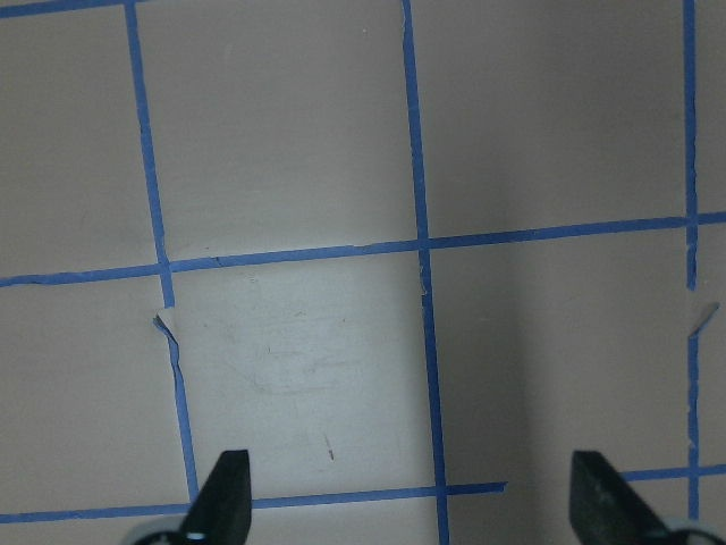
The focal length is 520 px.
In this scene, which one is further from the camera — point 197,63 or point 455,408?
point 455,408

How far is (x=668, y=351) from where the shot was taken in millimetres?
487

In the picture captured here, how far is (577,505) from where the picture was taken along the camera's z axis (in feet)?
0.462

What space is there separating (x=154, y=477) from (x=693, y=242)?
21.86 inches

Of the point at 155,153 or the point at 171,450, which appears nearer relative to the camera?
the point at 155,153

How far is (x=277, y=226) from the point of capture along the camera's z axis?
48.0 cm

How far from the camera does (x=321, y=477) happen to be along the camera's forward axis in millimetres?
511

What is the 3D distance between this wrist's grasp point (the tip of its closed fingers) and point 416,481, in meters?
0.379

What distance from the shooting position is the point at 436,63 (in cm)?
45.9

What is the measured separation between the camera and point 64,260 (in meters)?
0.489

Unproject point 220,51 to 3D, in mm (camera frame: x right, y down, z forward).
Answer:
(-130, -194, 462)

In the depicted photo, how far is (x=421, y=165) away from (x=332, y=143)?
0.267 ft

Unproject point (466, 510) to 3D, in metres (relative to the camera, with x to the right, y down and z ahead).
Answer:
(0.096, 0.233, 0.511)

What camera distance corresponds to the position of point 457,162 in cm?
46.9

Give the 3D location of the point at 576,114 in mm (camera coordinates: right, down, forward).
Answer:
(184, -139, 462)

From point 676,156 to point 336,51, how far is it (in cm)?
31.5

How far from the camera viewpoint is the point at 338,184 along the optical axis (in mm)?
474

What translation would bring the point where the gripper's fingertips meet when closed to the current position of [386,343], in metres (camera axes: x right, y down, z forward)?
(0.005, 0.009, 0.332)

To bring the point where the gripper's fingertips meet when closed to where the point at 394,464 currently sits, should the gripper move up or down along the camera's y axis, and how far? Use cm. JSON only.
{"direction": "down", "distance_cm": 12.8}

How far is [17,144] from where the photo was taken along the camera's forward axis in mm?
476

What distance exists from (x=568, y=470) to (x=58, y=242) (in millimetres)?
528

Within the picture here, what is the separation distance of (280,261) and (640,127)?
1.125 ft

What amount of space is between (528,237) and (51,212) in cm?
43.8

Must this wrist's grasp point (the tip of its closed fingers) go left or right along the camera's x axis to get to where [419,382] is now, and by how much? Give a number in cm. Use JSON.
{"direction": "right", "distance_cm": 3.6}

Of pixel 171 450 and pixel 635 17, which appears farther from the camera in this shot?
pixel 171 450
